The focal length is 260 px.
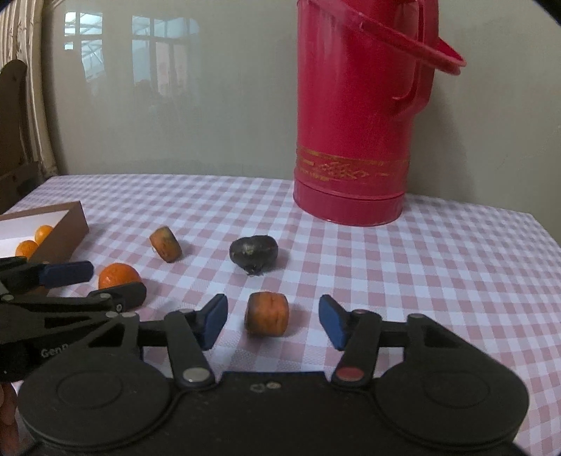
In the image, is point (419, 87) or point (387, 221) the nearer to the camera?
point (419, 87)

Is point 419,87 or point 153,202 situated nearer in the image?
point 419,87

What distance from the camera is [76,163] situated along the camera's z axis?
1.772 feet

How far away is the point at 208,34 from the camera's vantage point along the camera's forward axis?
32.7cm

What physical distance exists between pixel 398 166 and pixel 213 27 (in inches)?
14.34

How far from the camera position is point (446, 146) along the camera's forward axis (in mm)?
335

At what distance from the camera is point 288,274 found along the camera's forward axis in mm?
225

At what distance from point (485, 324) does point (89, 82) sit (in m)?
0.786

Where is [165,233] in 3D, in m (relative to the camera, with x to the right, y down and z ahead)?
(-0.103, -0.005, 0.232)

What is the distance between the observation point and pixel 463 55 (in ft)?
0.807

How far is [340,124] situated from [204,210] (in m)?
0.194

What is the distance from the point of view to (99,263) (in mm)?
233

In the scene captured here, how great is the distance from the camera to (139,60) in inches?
14.51

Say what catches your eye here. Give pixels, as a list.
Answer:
- wooden chair (14, 140)

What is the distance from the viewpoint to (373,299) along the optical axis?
0.197 meters

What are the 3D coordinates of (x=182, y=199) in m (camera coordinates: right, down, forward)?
(-0.132, -0.055, 0.353)

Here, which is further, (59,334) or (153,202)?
(153,202)

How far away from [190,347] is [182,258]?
0.617ft
